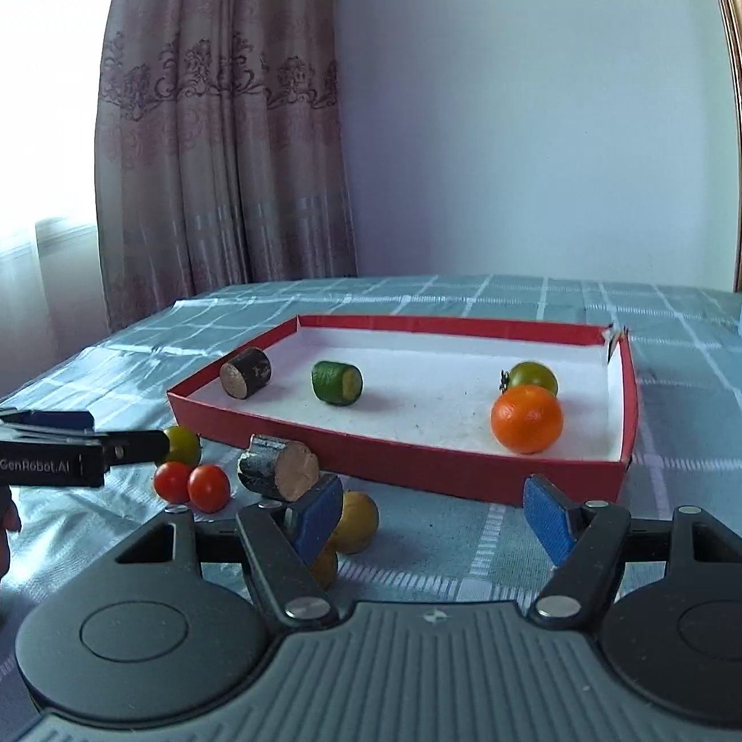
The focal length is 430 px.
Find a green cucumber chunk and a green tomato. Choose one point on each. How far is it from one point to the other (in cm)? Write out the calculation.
Green cucumber chunk: at (336, 383), depth ≈ 30.0 cm
Green tomato: at (533, 375), depth ≈ 27.8 cm
Offset across the image ≈ 13.5 cm
Depth offset = 30.0 - 27.8 = 2.2 cm
Distance = √(offset across the image² + depth offset²) = √(13.5² + 2.2²) = 13.7 cm
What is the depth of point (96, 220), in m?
0.73
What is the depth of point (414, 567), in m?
0.18
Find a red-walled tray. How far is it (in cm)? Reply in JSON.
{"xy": [402, 460], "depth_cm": 21.4}
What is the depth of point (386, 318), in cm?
40.2
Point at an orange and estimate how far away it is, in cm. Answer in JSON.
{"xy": [527, 418], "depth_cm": 23.6}
